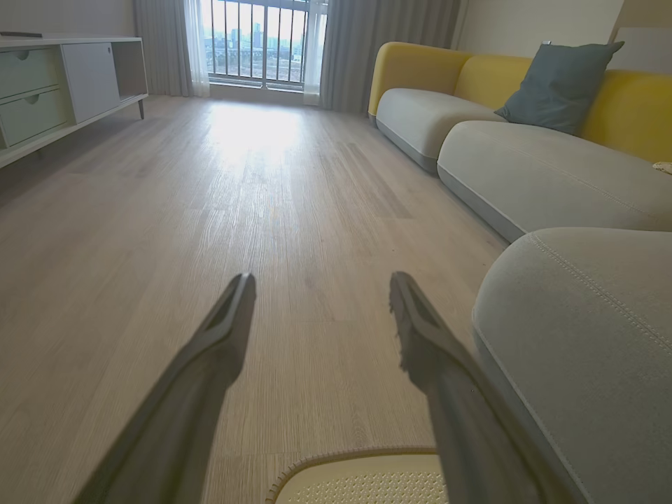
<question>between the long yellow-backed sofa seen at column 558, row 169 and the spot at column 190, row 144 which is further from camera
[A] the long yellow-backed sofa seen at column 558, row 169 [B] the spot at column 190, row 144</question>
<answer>B</answer>
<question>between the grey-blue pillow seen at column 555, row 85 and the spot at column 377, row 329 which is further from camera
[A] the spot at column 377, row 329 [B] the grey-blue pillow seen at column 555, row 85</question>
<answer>B</answer>
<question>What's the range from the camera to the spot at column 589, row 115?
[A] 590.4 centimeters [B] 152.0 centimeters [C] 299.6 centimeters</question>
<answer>B</answer>
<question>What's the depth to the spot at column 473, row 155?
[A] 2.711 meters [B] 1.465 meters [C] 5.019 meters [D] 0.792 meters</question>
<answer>B</answer>
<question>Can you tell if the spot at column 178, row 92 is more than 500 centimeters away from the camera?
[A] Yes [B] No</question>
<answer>B</answer>
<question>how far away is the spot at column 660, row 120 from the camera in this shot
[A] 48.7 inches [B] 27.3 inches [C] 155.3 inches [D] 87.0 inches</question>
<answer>A</answer>
